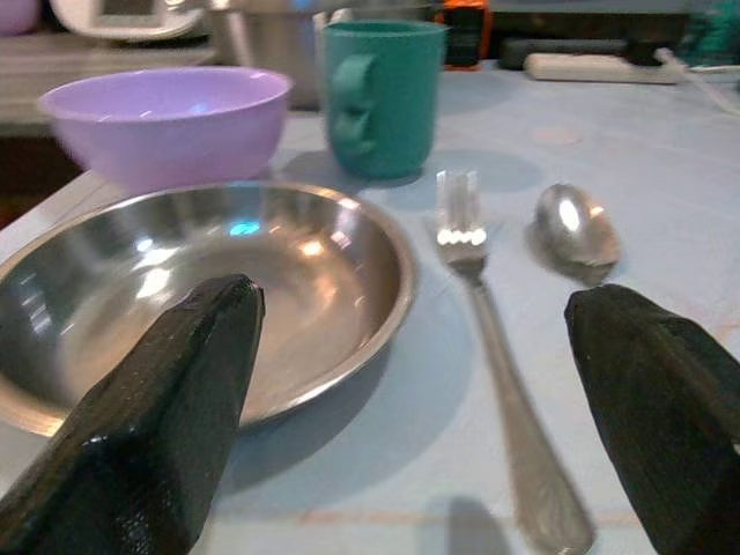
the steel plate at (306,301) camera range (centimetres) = 21.0
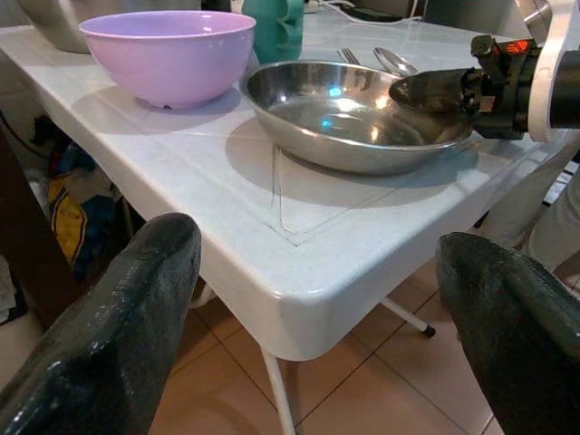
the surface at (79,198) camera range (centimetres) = 77.5
